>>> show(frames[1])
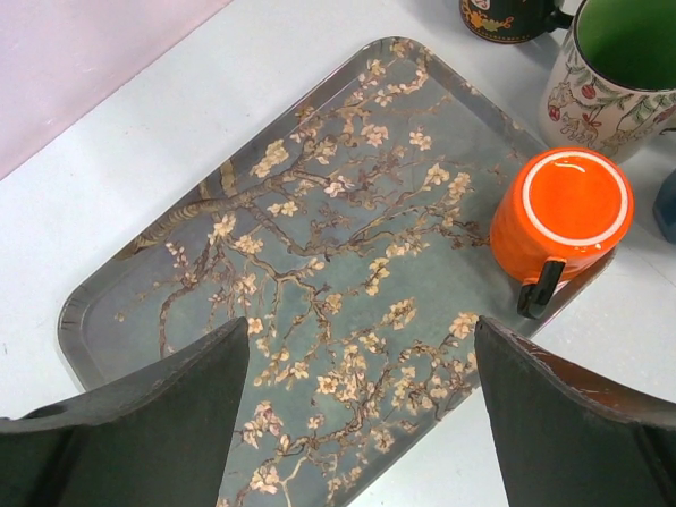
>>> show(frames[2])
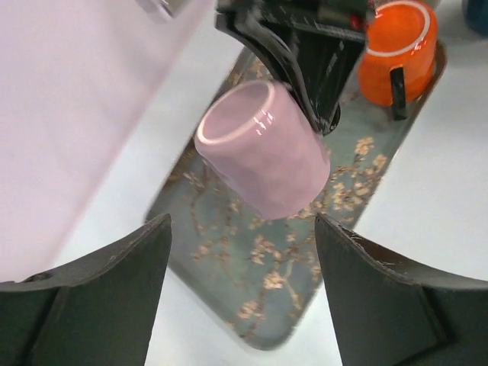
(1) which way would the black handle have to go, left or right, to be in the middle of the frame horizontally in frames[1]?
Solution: left
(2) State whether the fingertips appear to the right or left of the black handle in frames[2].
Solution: left
